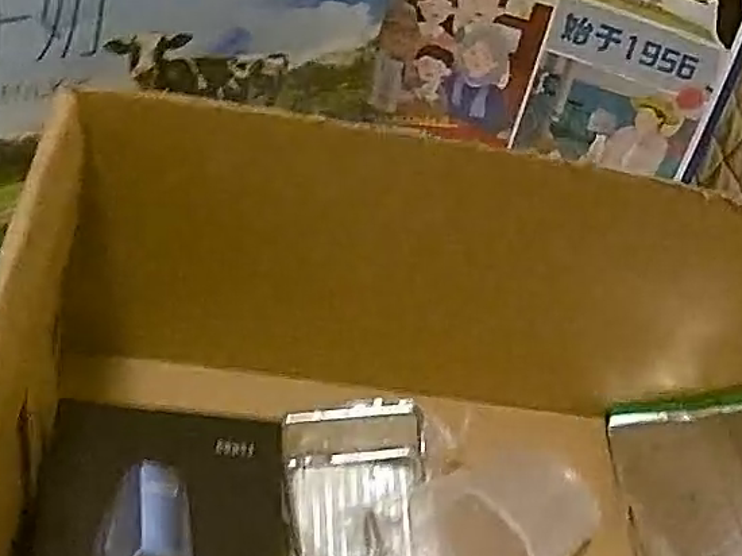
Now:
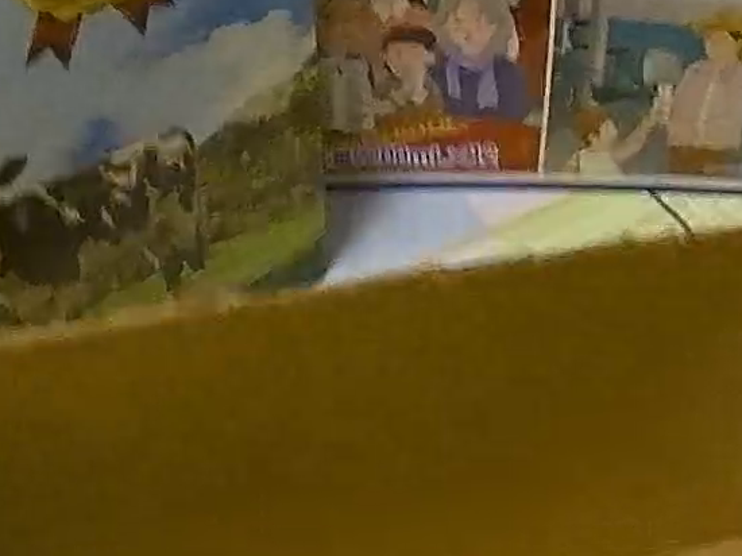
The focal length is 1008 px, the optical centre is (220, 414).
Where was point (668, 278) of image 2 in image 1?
[551, 186]
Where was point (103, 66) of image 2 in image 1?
out of view
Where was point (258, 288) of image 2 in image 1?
hidden
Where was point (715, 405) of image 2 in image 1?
[568, 288]
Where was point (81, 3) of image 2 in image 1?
out of view
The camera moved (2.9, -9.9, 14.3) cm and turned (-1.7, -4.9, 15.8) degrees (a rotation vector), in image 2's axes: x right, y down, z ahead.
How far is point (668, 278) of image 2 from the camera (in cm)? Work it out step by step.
Same point in image 1: (551, 186)
Lens distortion: too large to triangulate
Depth by eye ≈ 18.9 cm
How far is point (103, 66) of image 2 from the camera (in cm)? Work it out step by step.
Same point in image 1: out of view, so can't triangulate
Depth by eye ≈ 25.7 cm
